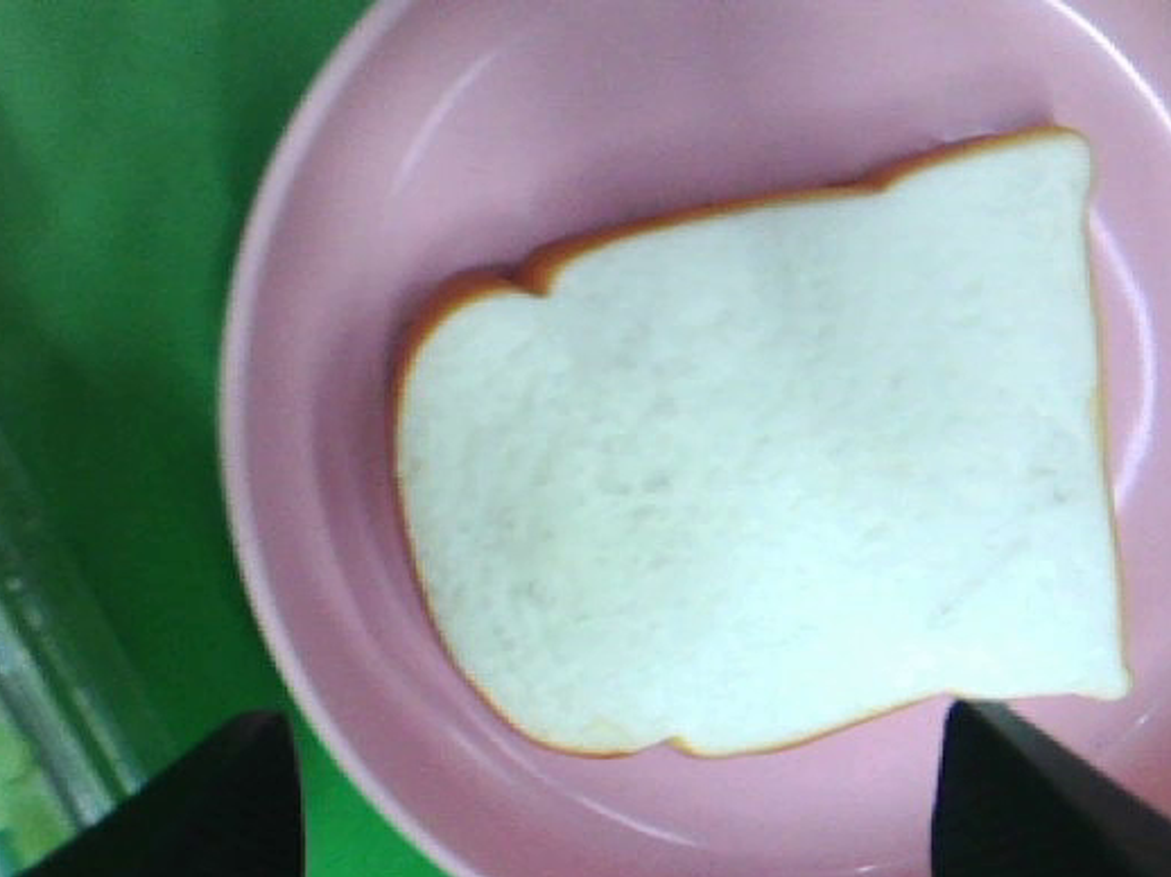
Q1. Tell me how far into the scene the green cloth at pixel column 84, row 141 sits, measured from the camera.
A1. about 20.0 cm

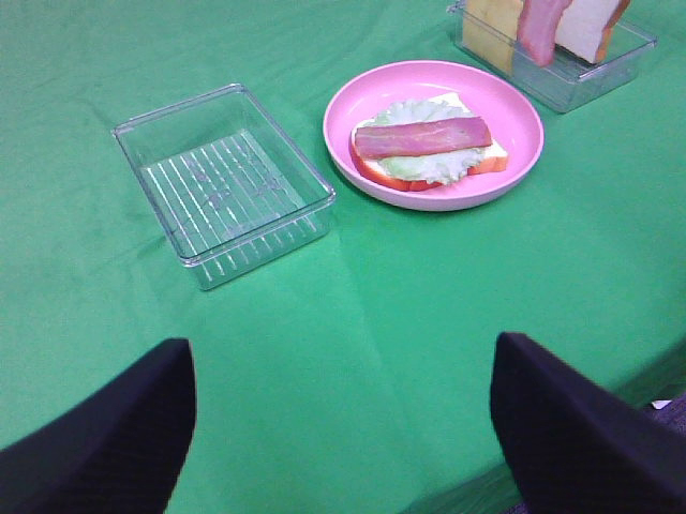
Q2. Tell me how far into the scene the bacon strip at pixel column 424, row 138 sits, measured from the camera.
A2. about 49.9 cm

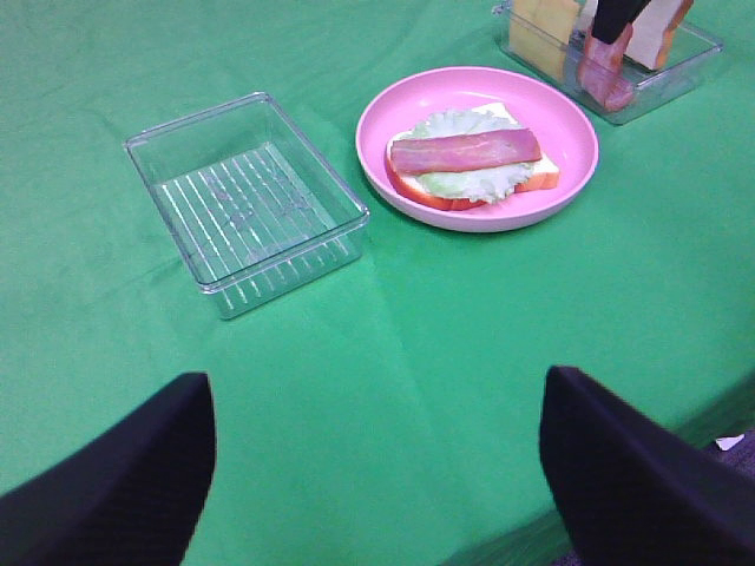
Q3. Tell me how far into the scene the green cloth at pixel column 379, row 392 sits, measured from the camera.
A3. about 39.2 cm

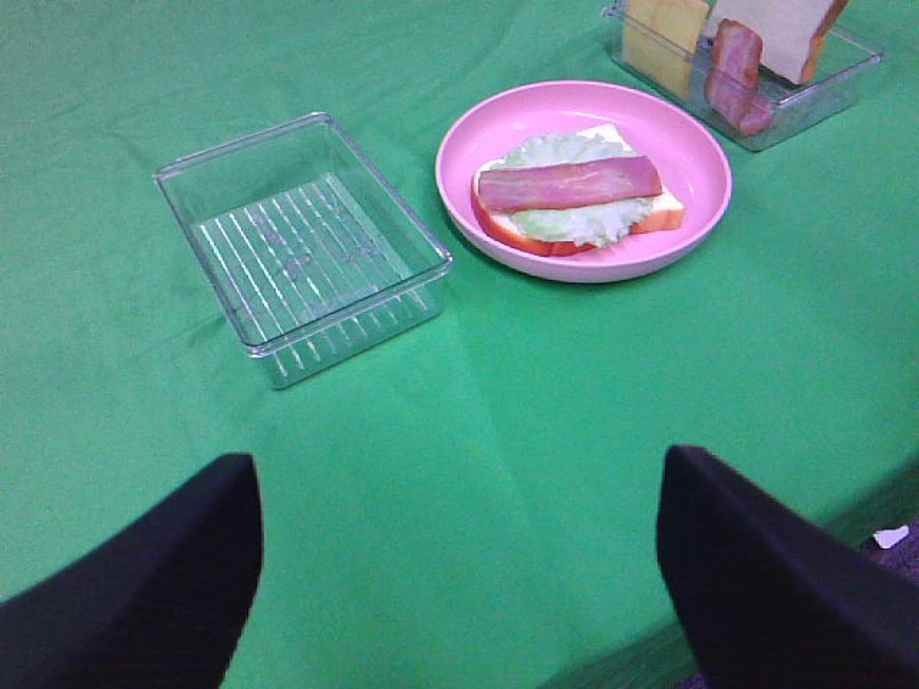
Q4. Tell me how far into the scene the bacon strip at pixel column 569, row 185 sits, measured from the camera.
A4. about 49.9 cm

